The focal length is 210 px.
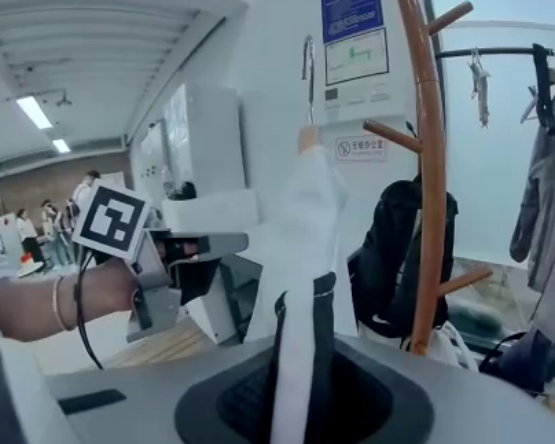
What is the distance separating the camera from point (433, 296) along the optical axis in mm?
252

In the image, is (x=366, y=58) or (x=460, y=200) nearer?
(x=366, y=58)

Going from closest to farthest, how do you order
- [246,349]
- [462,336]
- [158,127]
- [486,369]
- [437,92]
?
[246,349] → [437,92] → [486,369] → [462,336] → [158,127]

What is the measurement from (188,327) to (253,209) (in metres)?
1.237

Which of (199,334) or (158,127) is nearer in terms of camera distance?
(158,127)

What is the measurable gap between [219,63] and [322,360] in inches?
77.99

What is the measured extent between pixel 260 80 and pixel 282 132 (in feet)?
1.326

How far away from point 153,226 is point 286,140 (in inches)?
40.64

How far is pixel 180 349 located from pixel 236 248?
1.715 meters

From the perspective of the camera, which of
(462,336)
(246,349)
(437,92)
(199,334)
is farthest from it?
(199,334)

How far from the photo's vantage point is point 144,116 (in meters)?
3.108

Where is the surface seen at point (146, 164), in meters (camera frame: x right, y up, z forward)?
(-1.246, 0.539, 1.822)

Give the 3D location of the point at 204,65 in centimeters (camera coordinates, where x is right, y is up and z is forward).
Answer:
(-69.7, 138.5, 160.3)

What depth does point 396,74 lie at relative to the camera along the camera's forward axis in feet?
2.046

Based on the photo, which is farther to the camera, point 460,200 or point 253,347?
point 460,200

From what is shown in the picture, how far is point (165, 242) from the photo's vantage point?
0.702 feet

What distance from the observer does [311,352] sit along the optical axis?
0.088 metres

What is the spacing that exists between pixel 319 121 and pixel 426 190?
825 millimetres

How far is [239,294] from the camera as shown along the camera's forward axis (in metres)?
1.211

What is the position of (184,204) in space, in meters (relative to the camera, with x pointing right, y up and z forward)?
(-0.503, 0.097, 1.106)

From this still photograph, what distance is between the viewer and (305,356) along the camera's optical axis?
86 millimetres

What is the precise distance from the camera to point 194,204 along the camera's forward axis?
44.80 inches

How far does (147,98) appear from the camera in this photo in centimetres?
278.1
